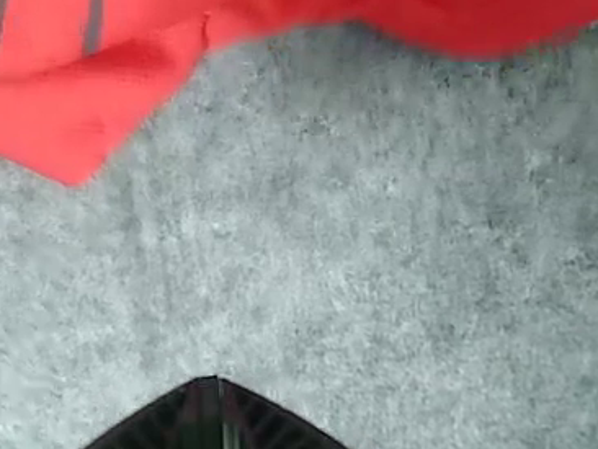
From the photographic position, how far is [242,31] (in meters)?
0.181

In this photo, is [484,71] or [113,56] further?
[484,71]

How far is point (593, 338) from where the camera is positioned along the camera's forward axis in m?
0.219

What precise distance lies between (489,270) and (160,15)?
0.385 feet

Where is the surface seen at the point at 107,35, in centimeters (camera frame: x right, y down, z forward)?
(-3.9, -3.8, 15.1)

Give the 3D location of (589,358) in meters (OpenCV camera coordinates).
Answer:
(0.085, 0.040, 0.221)

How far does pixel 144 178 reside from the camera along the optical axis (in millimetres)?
201

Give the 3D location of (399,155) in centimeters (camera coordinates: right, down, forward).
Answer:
(2.7, -1.8, 20.3)

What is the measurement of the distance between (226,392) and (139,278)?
3.57 inches

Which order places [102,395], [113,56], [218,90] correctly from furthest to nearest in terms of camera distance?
[102,395]
[218,90]
[113,56]

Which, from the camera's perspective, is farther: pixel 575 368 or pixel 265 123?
pixel 575 368

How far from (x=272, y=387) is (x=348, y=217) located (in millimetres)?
56

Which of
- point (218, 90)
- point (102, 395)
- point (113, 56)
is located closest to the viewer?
point (113, 56)

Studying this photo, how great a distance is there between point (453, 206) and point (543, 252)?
2.9cm

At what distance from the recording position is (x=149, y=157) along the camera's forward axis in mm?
199

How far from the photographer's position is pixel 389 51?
196mm

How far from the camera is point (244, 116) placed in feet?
0.650

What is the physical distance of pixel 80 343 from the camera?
0.212 meters

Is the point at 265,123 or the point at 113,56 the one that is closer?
the point at 113,56

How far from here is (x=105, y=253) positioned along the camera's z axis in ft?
0.674

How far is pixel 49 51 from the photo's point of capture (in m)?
0.152

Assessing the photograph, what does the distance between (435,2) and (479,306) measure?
0.289 feet

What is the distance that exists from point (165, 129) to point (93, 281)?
0.048 m
